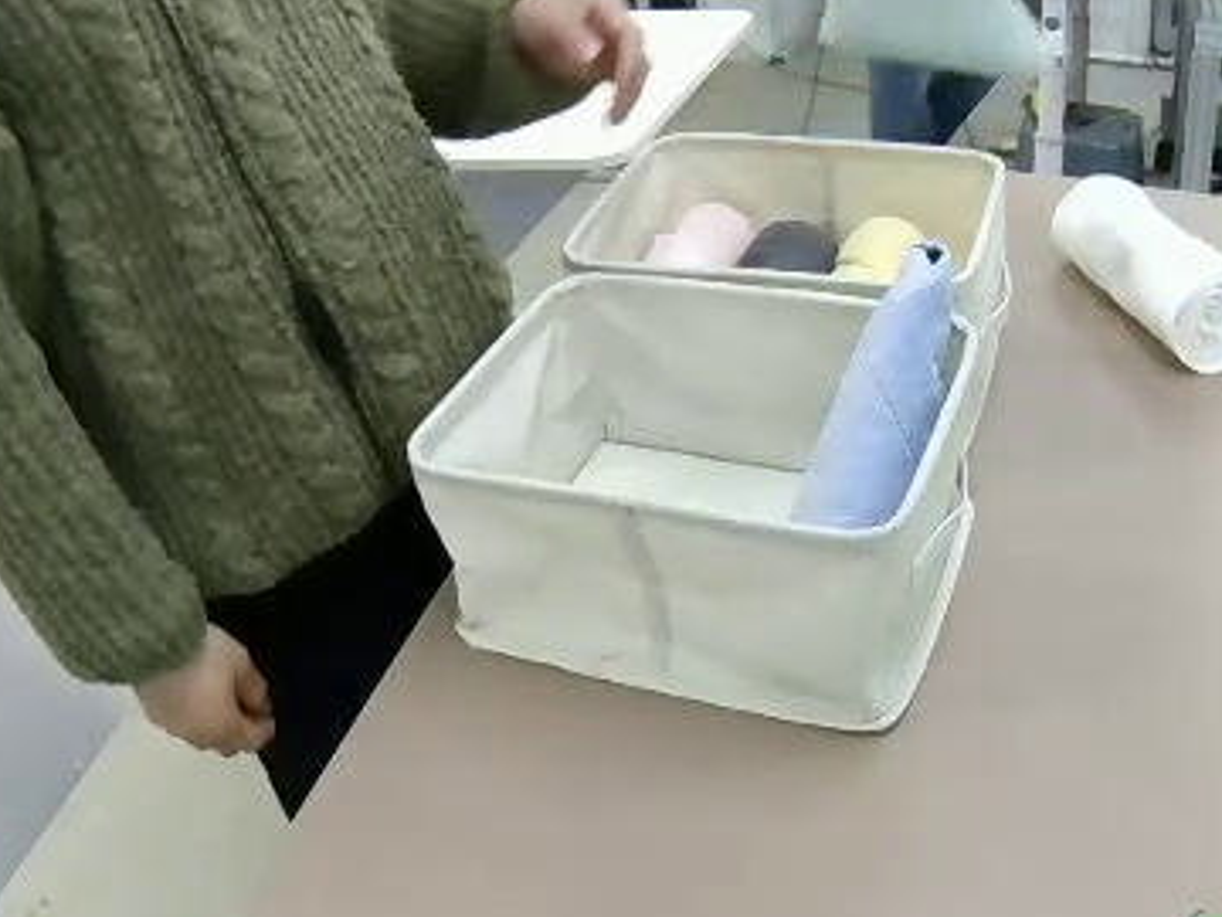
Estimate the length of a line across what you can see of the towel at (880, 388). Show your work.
True span: about 5.4 cm
Opposite edges: (847, 375), (938, 412)
Span in pixels = sqrt((938 - 847)^2 + (412 - 375)^2) = 98 px
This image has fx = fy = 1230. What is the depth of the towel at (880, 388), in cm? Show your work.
Distance from the camera = focal length * true span / span in pixels = 1230 * 5.4 / 98 = 67.8 cm
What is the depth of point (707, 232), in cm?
92.6
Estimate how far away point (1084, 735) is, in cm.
65.3
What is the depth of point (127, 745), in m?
1.880
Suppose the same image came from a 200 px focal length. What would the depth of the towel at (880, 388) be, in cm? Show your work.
Distance from the camera = focal length * true span / span in pixels = 200 * 5.4 / 98 = 11.0 cm
